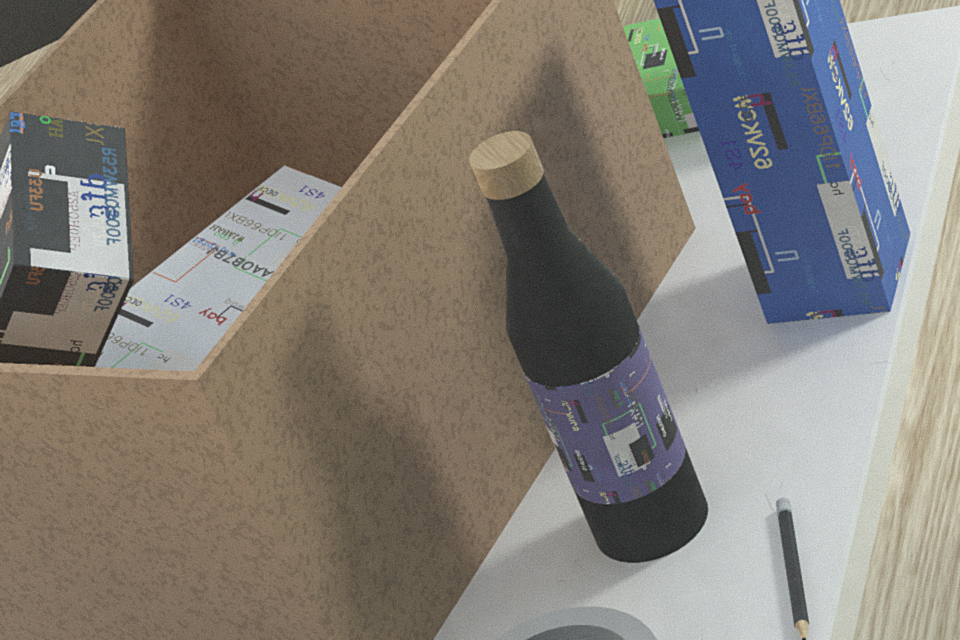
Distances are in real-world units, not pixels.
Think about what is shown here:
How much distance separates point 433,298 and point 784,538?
20.9 cm

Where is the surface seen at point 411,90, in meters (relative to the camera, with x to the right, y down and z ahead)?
(-0.041, -0.137, 1.470)

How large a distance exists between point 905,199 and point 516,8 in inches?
10.54

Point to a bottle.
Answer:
(588,367)

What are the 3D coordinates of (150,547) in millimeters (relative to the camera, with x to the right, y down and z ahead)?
(-158, 109, 1177)

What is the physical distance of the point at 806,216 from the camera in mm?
1289

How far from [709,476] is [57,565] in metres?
0.33

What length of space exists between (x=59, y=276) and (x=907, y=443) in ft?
4.06

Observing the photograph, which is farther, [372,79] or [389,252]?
[372,79]

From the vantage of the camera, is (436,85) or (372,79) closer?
(436,85)

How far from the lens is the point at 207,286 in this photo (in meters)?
1.39

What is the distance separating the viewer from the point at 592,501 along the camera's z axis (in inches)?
47.43

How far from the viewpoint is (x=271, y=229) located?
1.43 metres

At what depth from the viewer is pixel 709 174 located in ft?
4.88

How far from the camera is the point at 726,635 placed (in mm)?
1156

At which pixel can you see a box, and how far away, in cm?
(62, 239), 118.2 cm

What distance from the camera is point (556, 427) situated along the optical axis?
1182 millimetres

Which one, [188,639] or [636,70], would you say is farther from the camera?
[636,70]

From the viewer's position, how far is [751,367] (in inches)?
51.84
